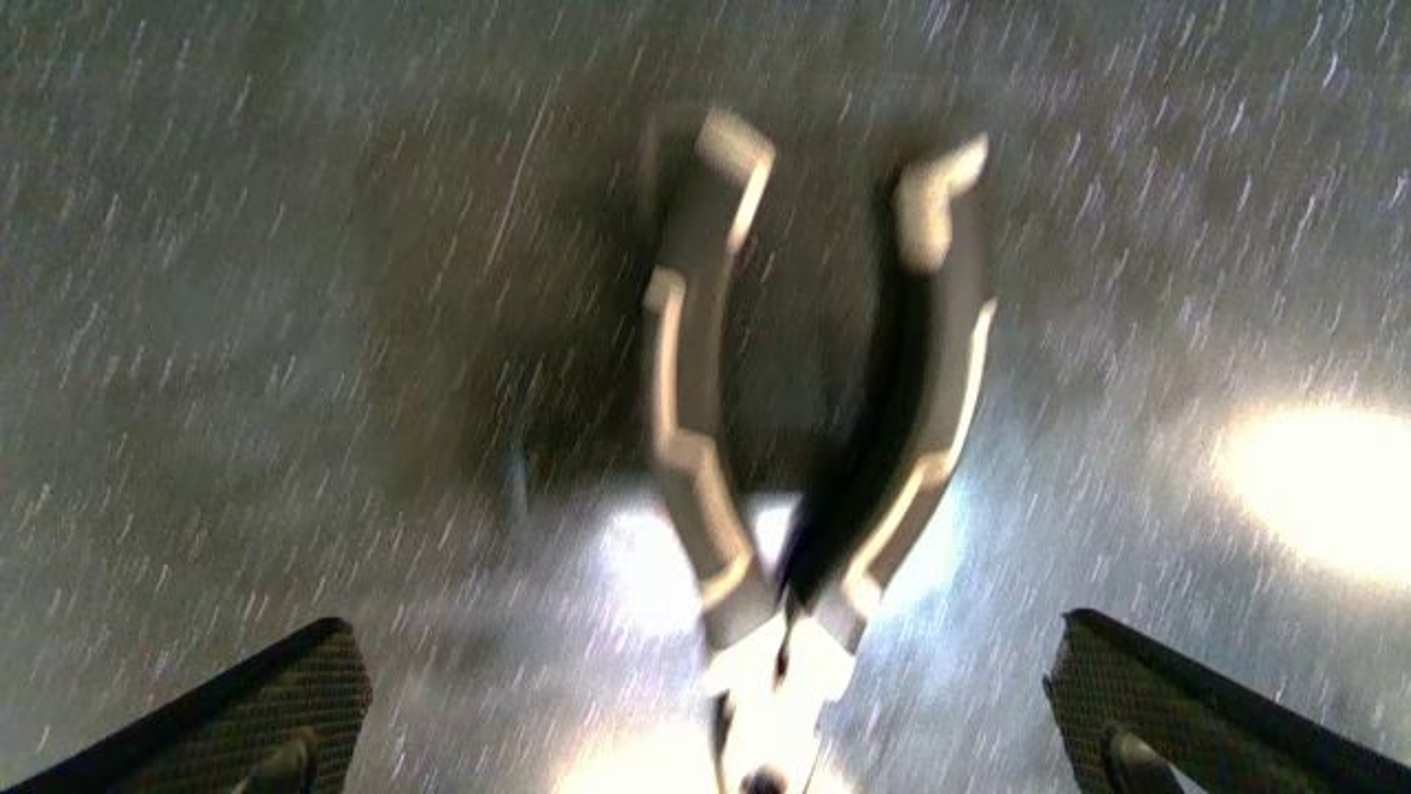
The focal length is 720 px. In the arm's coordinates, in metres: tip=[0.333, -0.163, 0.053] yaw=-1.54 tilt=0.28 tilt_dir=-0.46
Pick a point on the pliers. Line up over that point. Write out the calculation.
Pliers: at (785, 618)
Where the gripper would land: (680, 574)
Gap right in the picture ≈ 0.021 m
Gap up in the picture ≈ -0.015 m
Picture right, in the arm's axes = (cos(yaw), sin(yaw)) = (cos(-1.54), sin(-1.54)) = (0.031, -1.000)
Picture up, in the arm's axes = (-sin(yaw), cos(yaw)) = (1.000, 0.031)
Move = gap right × picture right + gap up × picture up = 0.021 × (0.031, -1.000) + (-0.015) × (1.000, 0.031) = (-0.014, -0.021) m
Goal = tip + move = (0.333, -0.163) + (-0.014, -0.021) = (0.319, -0.184) m
Length of the move = √((-0.014)² + (-0.021)²) = 0.025 m
Already lined up (within 0.02 m)? 0.025 ≥ 0.02, so no
